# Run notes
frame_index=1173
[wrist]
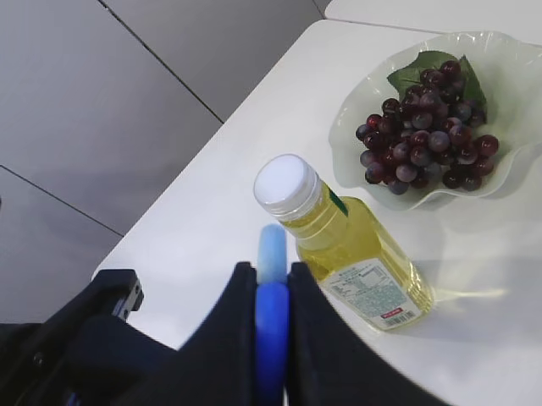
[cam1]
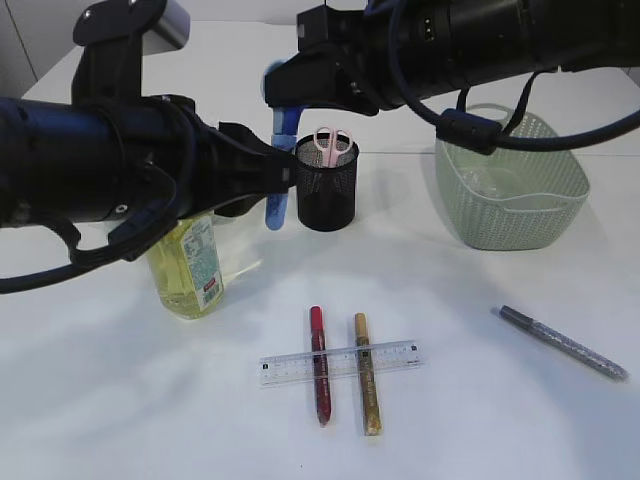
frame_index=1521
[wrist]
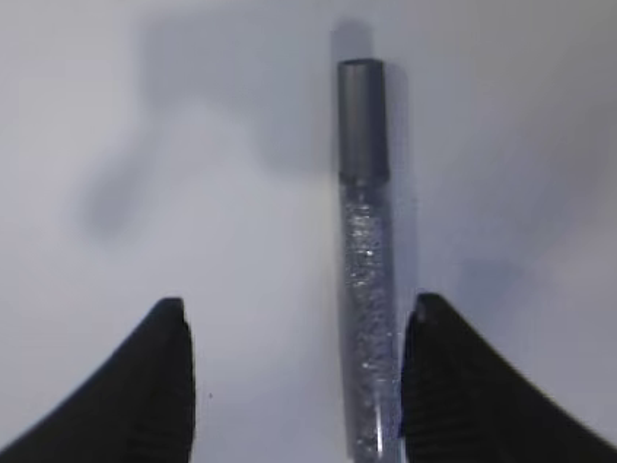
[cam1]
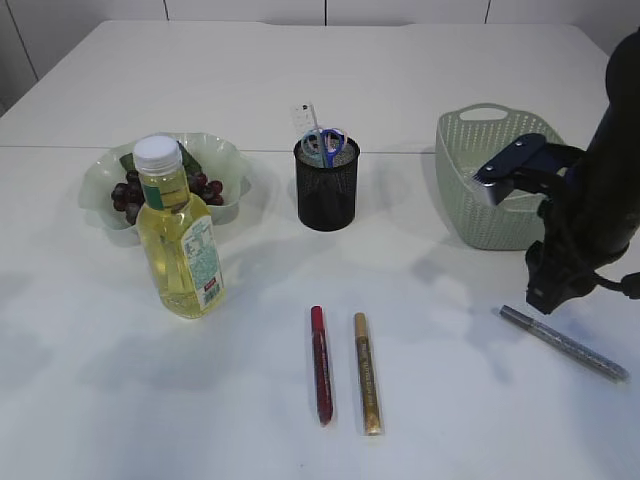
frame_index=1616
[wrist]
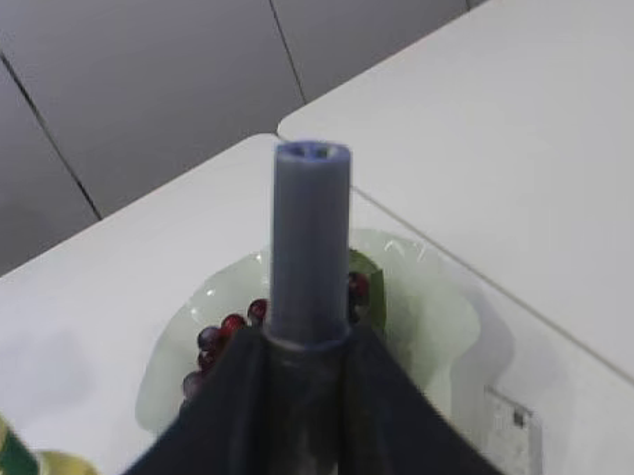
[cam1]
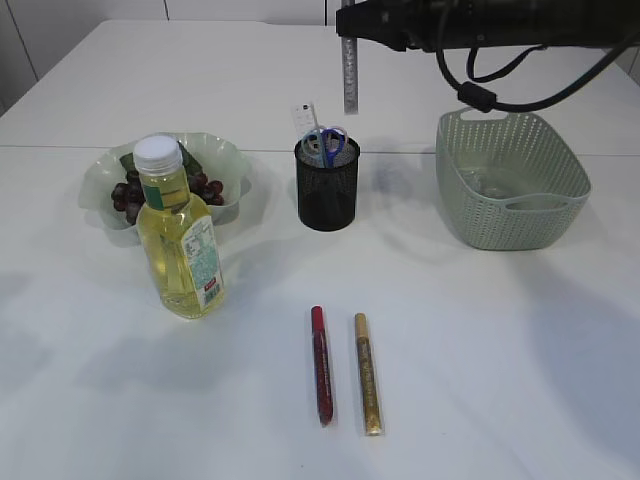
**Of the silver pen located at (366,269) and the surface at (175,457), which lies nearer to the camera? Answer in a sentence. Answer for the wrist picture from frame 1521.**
Pretty sure it's the surface at (175,457).

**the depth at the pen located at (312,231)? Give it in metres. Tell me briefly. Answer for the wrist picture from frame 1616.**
About 0.099 meters from the camera.

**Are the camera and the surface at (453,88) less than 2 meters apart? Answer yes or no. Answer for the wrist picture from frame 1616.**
yes

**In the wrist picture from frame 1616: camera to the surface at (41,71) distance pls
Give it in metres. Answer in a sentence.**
The camera is 0.986 meters from the surface at (41,71).

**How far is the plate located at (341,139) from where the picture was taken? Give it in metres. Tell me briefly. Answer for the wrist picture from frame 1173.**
Depth: 0.474 meters.

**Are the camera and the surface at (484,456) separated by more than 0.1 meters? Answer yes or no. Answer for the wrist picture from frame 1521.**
no

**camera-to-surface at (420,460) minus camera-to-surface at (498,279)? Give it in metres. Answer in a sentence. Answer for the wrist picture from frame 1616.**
I'd say -0.428 meters.

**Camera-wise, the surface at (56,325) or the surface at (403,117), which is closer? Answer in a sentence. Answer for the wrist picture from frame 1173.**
It's the surface at (56,325).

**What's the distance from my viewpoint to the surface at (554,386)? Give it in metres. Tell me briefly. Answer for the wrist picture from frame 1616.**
About 0.425 meters from the camera.

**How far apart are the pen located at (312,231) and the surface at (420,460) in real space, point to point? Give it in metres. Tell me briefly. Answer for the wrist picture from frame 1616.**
Just about 0.035 meters.

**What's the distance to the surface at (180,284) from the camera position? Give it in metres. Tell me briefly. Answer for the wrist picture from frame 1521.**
Roughly 0.207 meters from the viewpoint.

